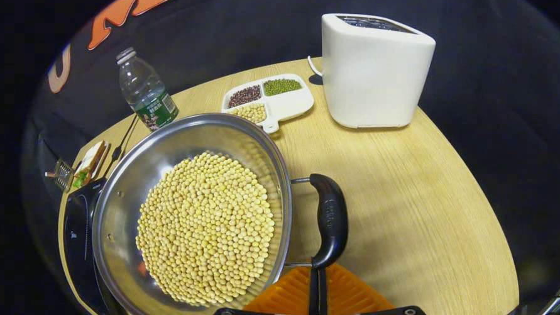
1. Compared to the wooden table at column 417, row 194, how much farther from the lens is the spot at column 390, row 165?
That's about 37 mm.
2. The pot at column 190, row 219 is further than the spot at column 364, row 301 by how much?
Something like 148 mm.
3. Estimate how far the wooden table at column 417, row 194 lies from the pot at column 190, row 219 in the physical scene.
Looks like 266 mm.
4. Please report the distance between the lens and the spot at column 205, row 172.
It's 253 mm away.
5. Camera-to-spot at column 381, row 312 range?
Somewhere near 51 mm.
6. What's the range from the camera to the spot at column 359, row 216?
The camera is 195 mm from the spot at column 359, row 216.
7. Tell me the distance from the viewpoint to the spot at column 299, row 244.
Estimated at 190 mm.
